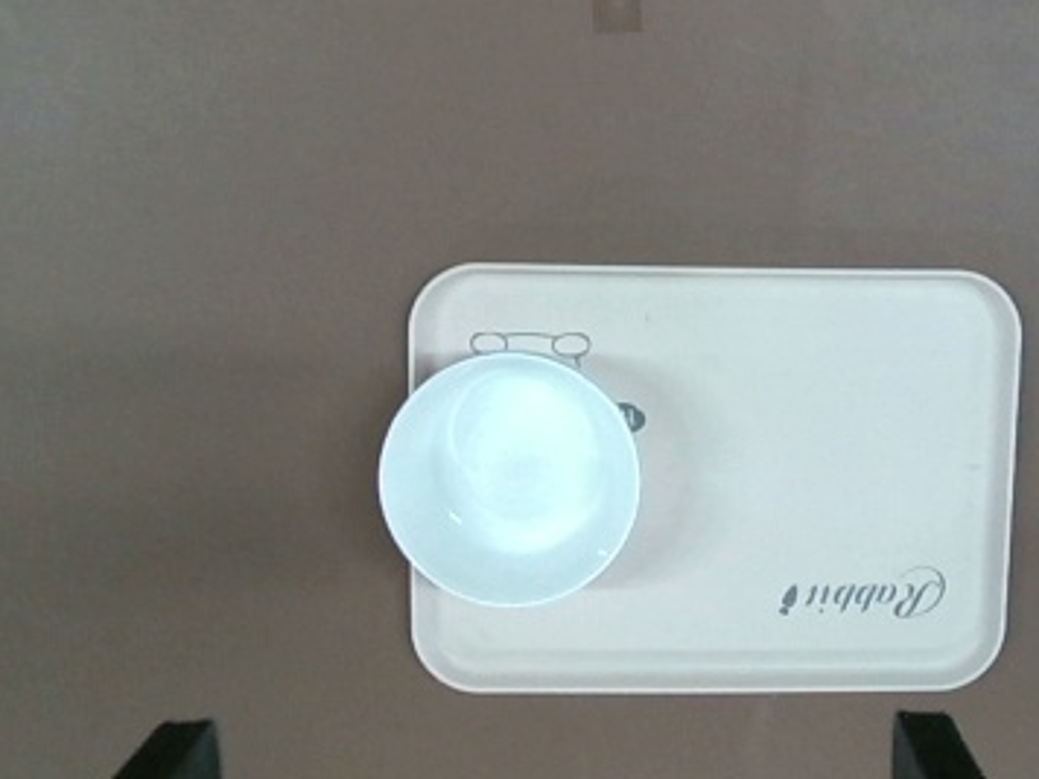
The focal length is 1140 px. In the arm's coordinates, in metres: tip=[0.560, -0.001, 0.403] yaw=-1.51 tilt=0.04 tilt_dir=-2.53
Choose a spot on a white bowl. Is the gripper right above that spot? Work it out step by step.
White bowl: at (512, 456)
Going straight down, the gripper lands at: (595, 333)
Offset right in the image ≈ -0.042 m
Offset up in the image ≈ -0.058 m
Image right, in the arm's axes = (cos(yaw), sin(yaw)) = (cos(-1.51), sin(-1.51)) = (0.061, -0.998)
Image up, in the arm's axes = (-sin(yaw), cos(yaw)) = (0.998, 0.061)
Move = offset right × image right + offset up × image up = -0.042 × (0.061, -0.998) + (-0.058) × (0.998, 0.061) = (-0.060, 0.038) m
Target = tip + move = (0.560, -0.001) + (-0.060, 0.038) = (0.500, 0.037) m
Length of the move = √((-0.060)² + 0.038²) = 0.071 m
Lined up (within 0.02 m)? 0.071 ≥ 0.02, so no
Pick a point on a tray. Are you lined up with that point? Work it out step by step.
Tray: at (821, 412)
Going straight down, the gripper lands at: (595, 333)
Offset right in the image ≈ 0.115 m
Offset up in the image ≈ -0.043 m
Image right, in the arm's axes = (cos(yaw), sin(yaw)) = (cos(-1.51), sin(-1.51)) = (0.061, -0.998)
Image up, in the arm's axes = (-sin(yaw), cos(yaw)) = (0.998, 0.061)
Move = offset right × image right + offset up × image up = 0.115 × (0.061, -0.998) + (-0.043) × (0.998, 0.061) = (-0.036, -0.117) m
Target = tip + move = (0.560, -0.001) + (-0.036, -0.117) = (0.524, -0.118) m
Length of the move = √((-0.036)² + (-0.117)²) = 0.122 m
Lined up (within 0.02 m)? 0.122 ≥ 0.02, so no
